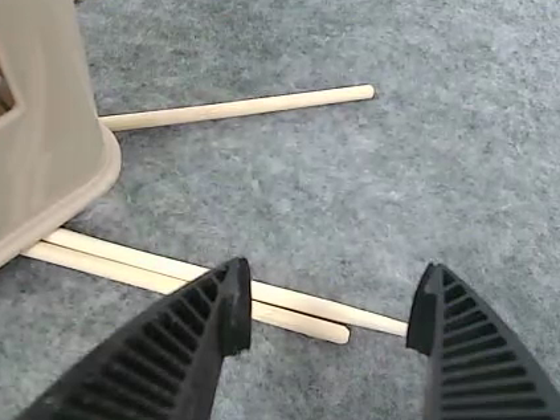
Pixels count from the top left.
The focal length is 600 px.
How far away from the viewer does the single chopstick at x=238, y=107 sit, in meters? 0.224 m
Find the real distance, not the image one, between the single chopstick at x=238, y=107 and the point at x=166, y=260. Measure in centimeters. 6.7 cm
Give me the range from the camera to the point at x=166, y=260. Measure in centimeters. 19.1 cm
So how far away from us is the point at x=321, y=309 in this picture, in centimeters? 18.8 cm
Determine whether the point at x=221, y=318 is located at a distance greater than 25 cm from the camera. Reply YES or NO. NO
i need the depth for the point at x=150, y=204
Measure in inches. 8.0 in
